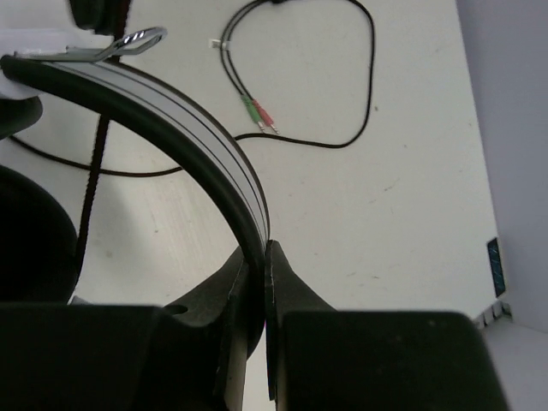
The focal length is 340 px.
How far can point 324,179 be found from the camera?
1.398ft

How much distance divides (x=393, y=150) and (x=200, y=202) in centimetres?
28.8

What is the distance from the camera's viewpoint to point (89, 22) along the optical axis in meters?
0.140

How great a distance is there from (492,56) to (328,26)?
0.952 feet

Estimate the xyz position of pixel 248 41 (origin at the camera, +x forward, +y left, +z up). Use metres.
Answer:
(0.374, 0.029, 0.190)

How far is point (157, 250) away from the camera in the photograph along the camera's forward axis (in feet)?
1.106

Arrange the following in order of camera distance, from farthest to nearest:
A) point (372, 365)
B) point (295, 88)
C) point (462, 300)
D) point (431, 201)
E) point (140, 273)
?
point (462, 300), point (431, 201), point (295, 88), point (140, 273), point (372, 365)

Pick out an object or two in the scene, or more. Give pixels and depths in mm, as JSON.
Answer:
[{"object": "delicate plugs", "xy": [262, 114], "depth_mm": 380}, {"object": "headband", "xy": [197, 128], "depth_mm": 112}]

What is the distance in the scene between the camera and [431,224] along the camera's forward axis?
20.45 inches

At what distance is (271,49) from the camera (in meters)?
0.387

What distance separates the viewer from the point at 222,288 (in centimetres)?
9.0

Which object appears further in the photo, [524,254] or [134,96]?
[524,254]

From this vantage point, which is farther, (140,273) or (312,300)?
(140,273)

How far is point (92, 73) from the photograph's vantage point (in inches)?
3.98

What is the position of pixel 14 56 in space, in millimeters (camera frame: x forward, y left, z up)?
(97, 76, 45)

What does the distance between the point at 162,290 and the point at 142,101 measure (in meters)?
0.275

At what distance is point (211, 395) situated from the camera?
0.202 feet

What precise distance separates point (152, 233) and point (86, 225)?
0.194 ft
